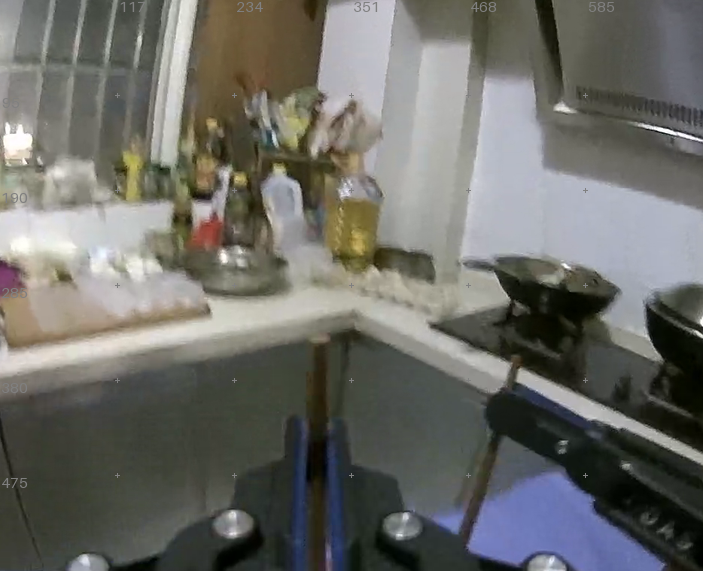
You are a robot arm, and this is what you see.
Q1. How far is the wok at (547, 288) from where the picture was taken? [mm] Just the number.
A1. 857

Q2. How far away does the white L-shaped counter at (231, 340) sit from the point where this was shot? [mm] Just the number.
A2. 805

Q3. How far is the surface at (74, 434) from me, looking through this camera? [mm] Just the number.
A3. 612

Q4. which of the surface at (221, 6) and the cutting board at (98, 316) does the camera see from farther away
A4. surface at (221, 6)

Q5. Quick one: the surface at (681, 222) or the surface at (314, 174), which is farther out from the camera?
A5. surface at (314, 174)

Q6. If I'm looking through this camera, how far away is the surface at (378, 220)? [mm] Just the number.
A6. 1370

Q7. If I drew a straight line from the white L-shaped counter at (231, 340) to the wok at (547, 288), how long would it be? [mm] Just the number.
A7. 609

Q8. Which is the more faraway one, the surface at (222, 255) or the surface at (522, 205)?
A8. surface at (522, 205)

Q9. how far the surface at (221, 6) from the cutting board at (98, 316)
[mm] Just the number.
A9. 1023

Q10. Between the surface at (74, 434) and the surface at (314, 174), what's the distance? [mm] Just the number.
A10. 918

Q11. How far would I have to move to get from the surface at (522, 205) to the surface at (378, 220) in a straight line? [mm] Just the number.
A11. 426

